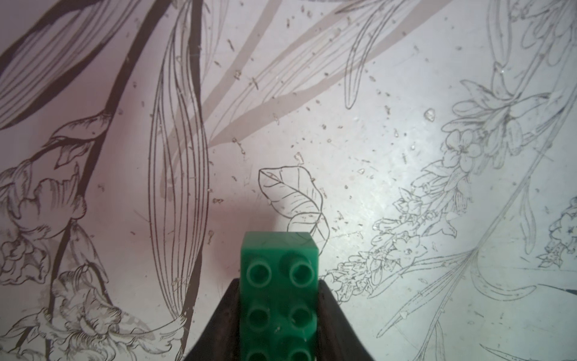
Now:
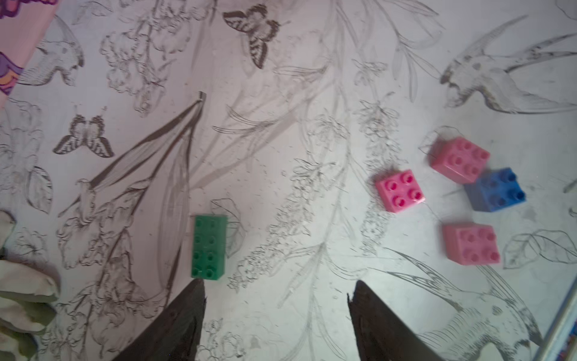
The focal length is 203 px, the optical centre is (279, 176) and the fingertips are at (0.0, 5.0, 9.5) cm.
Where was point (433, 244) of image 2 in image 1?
out of view
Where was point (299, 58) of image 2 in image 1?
out of view
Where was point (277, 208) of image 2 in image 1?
[402, 187]
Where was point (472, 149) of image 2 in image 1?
out of view
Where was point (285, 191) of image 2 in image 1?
[426, 154]
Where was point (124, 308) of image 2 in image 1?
[110, 343]
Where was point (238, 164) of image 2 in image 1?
[325, 86]
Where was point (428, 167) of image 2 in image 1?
out of view
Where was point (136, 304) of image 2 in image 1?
[131, 338]
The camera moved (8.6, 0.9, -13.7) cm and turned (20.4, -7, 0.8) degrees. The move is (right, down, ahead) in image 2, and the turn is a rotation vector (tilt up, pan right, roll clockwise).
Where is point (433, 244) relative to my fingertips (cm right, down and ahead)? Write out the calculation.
Match in image 1: out of view, so can't triangulate
Estimated depth ≈ 21.1 cm
Right of the camera ≈ 16.1 cm
Down from the camera ≈ 6.6 cm
Offset = (right, down, depth) − fingertips = (16.1, 6.6, 21.1) − (0.0, 5.0, 9.5) = (16.1, 1.6, 11.6) cm
Would the fingertips close on that exact spot? no
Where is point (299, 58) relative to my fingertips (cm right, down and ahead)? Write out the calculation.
Match in image 1: out of view, so can't triangulate
Estimated depth ≈ 24.8 cm
Right of the camera ≈ 2.5 cm
Down from the camera ≈ -13.5 cm
Offset = (right, down, depth) − fingertips = (2.5, -13.5, 24.8) − (0.0, 5.0, 9.5) = (2.5, -18.5, 15.3) cm
Would the fingertips close on that exact spot? no
